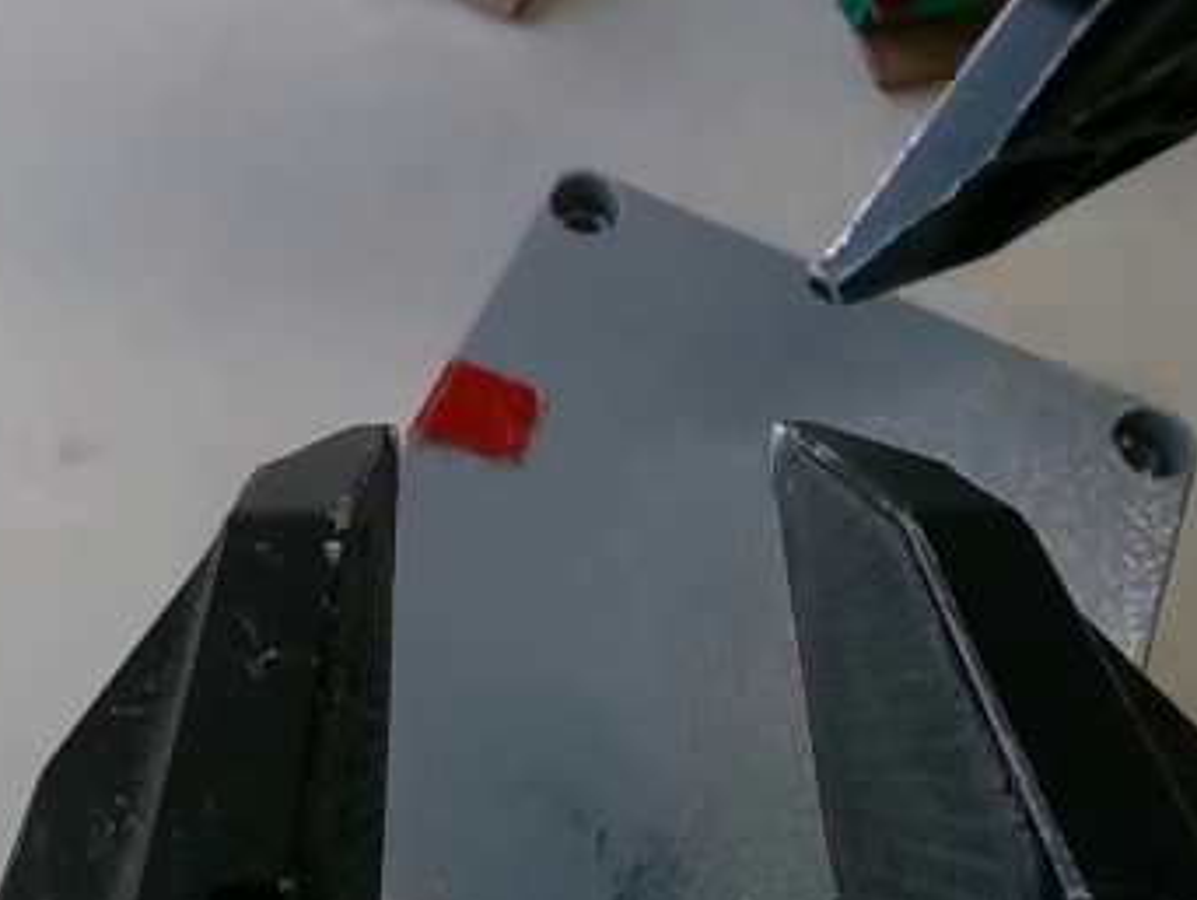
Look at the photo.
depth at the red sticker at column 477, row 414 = 13.8 cm
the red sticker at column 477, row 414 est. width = 1.1 cm
